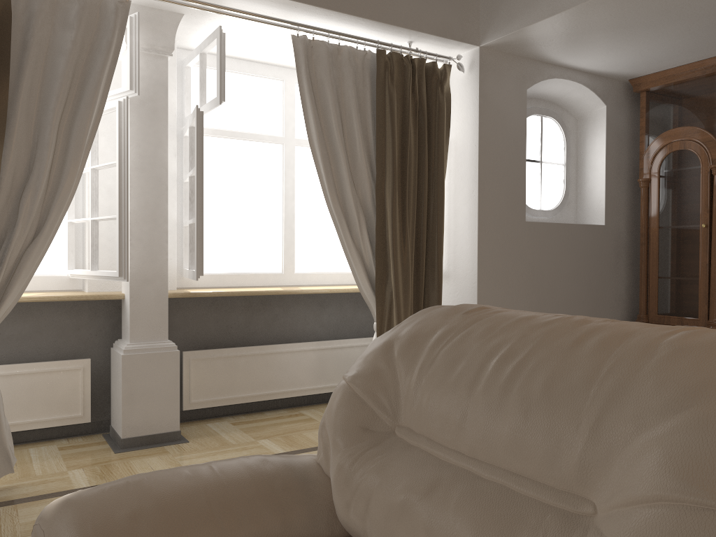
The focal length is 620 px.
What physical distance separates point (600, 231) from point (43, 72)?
3604 millimetres

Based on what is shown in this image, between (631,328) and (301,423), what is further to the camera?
(301,423)

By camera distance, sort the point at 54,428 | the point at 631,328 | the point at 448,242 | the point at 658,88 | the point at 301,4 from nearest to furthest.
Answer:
the point at 631,328, the point at 301,4, the point at 54,428, the point at 448,242, the point at 658,88

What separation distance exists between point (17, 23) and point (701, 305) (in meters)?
4.19

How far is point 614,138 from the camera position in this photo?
449 cm

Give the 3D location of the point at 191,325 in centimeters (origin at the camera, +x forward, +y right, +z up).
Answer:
(381, -102, -35)

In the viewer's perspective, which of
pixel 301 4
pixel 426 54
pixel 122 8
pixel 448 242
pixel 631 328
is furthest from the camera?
pixel 448 242

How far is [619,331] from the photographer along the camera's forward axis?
100cm

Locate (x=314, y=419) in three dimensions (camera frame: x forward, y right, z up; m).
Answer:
(3.83, -0.27, -0.93)

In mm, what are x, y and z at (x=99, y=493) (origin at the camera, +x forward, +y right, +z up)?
(1173, -489, -427)

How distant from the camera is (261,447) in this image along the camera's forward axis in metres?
3.27

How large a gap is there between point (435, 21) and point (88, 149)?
206cm

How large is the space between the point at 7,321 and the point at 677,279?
4.16 m

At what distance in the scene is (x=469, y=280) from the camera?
12.7 ft

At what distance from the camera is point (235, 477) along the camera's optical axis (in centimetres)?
125

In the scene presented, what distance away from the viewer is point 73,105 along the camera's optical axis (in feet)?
9.25

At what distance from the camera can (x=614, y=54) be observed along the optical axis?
12.9 ft

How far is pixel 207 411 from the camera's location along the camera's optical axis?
12.7 ft

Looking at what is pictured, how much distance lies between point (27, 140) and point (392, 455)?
2351 mm

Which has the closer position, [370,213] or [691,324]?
[370,213]

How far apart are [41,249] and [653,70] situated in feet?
13.0

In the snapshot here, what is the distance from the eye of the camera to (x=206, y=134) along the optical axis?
12.9ft

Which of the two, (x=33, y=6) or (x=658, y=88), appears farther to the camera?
(x=658, y=88)
